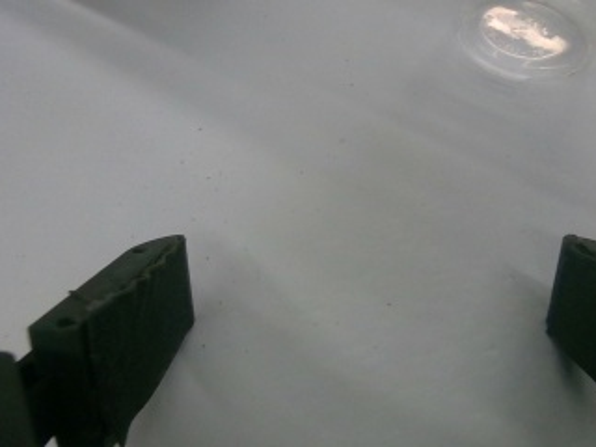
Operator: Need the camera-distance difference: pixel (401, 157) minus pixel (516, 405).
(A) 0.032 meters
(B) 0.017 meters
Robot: A
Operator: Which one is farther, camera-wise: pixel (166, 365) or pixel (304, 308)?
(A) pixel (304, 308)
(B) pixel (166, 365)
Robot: A
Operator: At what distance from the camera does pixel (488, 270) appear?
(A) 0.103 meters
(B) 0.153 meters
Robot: A
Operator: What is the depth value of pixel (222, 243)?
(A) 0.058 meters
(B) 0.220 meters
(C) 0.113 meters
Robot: C
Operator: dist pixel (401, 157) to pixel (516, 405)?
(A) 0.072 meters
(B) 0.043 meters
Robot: A
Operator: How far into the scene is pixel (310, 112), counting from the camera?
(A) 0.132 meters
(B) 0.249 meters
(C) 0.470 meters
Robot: A
